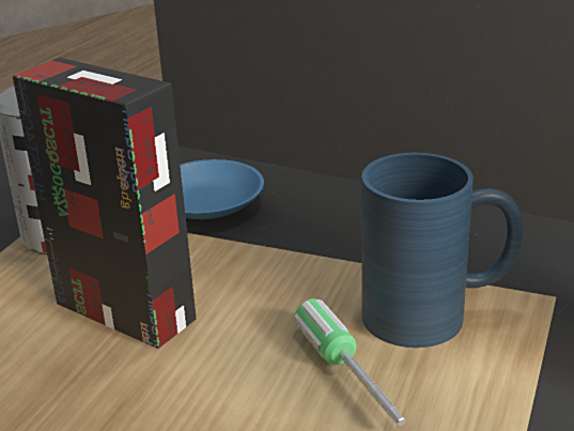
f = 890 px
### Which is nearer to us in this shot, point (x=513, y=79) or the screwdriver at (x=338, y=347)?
The screwdriver at (x=338, y=347).

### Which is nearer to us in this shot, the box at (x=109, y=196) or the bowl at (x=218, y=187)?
The box.

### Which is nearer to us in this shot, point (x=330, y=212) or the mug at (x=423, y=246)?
The mug at (x=423, y=246).

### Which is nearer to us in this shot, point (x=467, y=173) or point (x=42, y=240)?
Point (x=467, y=173).

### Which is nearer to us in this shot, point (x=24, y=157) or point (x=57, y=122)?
Point (x=57, y=122).

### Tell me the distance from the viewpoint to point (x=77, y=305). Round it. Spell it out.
Sixty-one centimetres.

